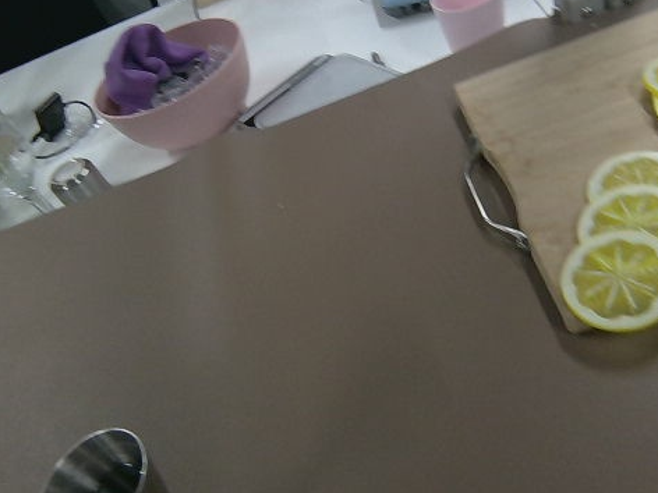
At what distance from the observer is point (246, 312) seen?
1.463 feet

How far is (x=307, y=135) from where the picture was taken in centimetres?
55.5

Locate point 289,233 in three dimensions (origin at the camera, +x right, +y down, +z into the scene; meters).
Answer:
(-0.029, -0.010, 0.483)

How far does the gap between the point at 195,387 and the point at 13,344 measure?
0.189m

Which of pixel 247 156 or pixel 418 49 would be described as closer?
pixel 247 156

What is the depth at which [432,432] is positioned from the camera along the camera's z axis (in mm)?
340

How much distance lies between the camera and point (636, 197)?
356 mm

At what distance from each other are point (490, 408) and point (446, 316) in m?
0.064

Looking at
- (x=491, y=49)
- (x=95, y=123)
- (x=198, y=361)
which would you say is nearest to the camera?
(x=198, y=361)

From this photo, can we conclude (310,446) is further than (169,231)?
No

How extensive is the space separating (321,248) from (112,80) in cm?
41.7

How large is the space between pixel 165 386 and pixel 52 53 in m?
0.998

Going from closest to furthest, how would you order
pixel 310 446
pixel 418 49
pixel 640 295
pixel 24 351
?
pixel 640 295, pixel 310 446, pixel 24 351, pixel 418 49

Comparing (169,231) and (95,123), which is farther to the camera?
(95,123)

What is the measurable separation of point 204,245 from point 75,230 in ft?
0.506

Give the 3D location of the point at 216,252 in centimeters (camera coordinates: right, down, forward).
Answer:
(-8.6, 0.5, 49.9)

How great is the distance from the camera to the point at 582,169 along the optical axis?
0.394 m

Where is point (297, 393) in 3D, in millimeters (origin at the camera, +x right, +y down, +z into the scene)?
(-18, 87, 388)

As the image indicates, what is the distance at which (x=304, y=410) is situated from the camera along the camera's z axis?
0.379 m

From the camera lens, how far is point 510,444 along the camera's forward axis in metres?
0.320

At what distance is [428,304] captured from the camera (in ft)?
1.289

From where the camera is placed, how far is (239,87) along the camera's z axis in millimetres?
753

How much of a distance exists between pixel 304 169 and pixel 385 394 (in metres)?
0.224
